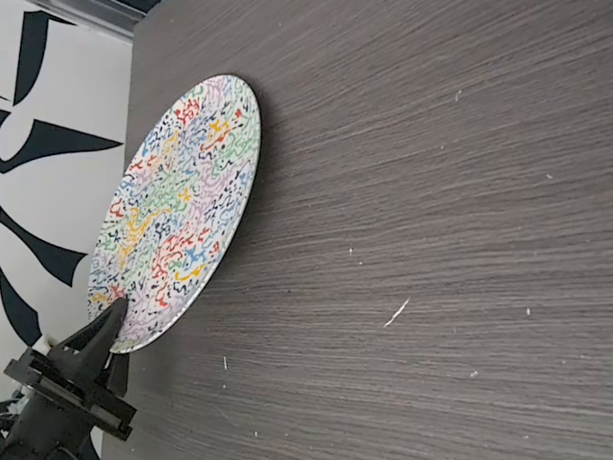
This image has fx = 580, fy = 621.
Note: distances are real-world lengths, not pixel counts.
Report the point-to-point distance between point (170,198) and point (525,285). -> 35 centimetres
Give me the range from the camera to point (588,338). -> 27 centimetres
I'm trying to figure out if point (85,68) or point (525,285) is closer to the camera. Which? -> point (525,285)
